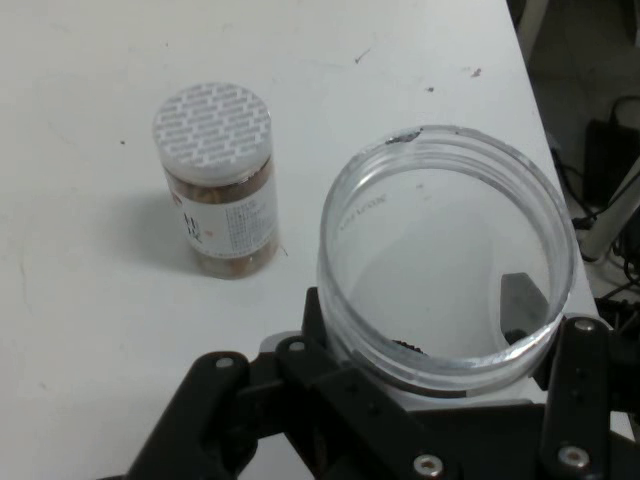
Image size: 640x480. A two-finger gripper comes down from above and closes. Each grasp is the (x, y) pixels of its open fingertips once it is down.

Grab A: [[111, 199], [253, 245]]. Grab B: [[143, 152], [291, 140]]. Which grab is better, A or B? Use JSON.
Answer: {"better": "B", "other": "slips"}

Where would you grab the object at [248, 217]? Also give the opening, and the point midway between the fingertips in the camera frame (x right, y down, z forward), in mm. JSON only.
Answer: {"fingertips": [[143, 171], [291, 148]], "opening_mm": 86, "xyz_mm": [-60, -46, 353]}

